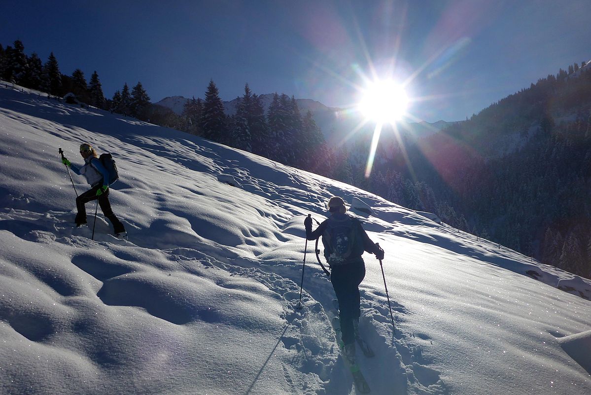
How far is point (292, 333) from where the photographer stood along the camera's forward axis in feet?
11.0

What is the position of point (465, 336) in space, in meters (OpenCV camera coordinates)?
(2.25, 1.85, 3.45)

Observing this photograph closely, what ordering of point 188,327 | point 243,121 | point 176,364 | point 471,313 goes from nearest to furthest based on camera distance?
point 176,364
point 188,327
point 471,313
point 243,121

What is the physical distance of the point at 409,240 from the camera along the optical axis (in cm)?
1338

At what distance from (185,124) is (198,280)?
4117 cm

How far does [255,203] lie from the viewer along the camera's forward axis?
11.7 m

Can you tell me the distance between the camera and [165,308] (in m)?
3.30

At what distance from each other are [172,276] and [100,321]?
1359 millimetres

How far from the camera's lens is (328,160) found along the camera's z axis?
43.6m

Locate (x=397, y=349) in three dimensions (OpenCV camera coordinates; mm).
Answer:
(1267, 1882, 3227)

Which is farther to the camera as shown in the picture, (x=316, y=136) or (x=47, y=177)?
(x=316, y=136)

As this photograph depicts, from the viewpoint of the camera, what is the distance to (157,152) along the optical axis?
1678 centimetres

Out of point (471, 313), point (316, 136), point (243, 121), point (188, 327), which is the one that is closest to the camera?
point (188, 327)

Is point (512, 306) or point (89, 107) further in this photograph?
point (89, 107)

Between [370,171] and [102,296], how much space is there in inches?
2608

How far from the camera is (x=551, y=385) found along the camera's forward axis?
272 centimetres

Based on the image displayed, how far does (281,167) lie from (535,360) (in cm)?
2085

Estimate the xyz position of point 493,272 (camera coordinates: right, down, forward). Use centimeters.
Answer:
(726, 276, 955)

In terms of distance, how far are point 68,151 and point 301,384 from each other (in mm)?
11332

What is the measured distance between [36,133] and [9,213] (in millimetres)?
8258

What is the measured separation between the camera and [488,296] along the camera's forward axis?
5.48 m

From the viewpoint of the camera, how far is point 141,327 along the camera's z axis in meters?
2.84

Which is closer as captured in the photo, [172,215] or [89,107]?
[172,215]
